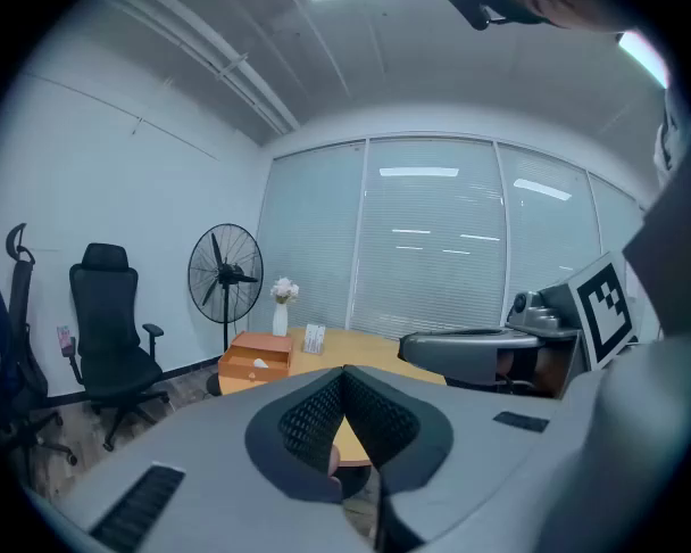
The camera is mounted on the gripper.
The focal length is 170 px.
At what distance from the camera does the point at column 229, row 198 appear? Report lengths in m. about 1.53 meters
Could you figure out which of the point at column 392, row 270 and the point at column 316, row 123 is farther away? the point at column 316, row 123
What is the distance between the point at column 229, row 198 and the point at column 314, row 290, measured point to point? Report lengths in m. about 1.36 meters
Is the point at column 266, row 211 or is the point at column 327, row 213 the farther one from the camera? the point at column 266, row 211
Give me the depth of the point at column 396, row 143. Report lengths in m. about 1.25 meters
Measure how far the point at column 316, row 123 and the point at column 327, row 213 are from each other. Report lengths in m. about 1.22 meters
